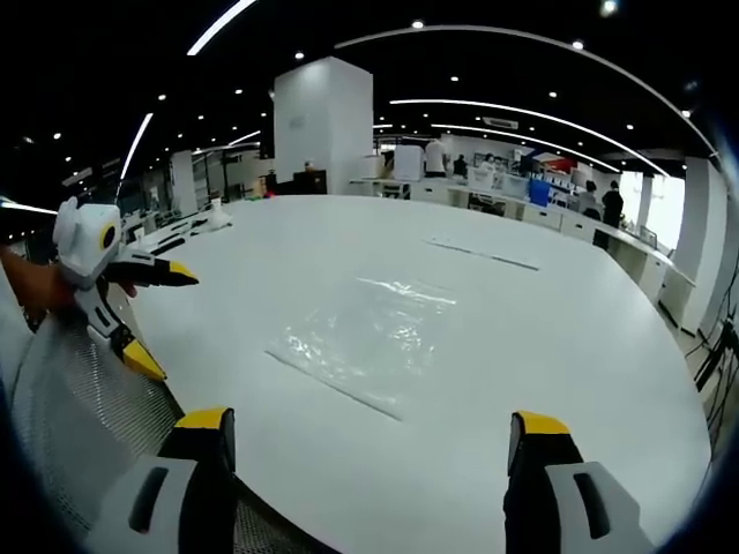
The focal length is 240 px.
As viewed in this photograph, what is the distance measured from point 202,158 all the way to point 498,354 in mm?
6463

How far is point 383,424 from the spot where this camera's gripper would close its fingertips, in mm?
79

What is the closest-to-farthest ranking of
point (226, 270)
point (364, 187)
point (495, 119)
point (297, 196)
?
1. point (226, 270)
2. point (297, 196)
3. point (364, 187)
4. point (495, 119)

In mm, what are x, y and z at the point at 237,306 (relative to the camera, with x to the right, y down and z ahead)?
(-205, 17, 337)

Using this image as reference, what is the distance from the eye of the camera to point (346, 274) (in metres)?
0.426

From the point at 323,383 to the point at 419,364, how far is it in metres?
0.100

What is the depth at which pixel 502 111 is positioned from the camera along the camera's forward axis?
3610 millimetres

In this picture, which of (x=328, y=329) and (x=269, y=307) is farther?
(x=269, y=307)

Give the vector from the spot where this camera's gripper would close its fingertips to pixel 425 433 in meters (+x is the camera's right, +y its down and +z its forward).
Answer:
(0.034, 0.059, 0.048)

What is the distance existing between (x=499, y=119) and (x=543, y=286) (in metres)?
6.009

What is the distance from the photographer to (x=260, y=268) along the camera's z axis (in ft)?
1.493

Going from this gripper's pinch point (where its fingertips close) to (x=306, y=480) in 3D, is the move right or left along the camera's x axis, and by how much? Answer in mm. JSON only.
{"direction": "left", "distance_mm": 58}

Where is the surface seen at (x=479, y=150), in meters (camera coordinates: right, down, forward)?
(2.731, -3.616, 4.863)

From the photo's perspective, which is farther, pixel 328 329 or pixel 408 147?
pixel 408 147

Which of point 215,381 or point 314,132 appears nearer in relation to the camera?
point 215,381

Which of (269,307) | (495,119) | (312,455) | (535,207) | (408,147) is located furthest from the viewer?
(495,119)

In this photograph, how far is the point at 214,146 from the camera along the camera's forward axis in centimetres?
408.7

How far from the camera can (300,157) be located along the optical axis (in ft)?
8.076

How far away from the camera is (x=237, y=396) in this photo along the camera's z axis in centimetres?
20.0

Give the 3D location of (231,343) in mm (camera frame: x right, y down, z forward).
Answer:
(-172, 60, 265)

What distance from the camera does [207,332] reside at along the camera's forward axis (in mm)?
279

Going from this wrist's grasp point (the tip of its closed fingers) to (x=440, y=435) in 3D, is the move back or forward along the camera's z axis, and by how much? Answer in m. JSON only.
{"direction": "forward", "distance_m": 0.045}

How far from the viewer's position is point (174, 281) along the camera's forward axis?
0.768ft

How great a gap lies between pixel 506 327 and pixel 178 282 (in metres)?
0.436

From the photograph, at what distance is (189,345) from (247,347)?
93 mm

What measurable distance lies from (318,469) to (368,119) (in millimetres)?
3382

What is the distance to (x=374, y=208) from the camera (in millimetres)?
951
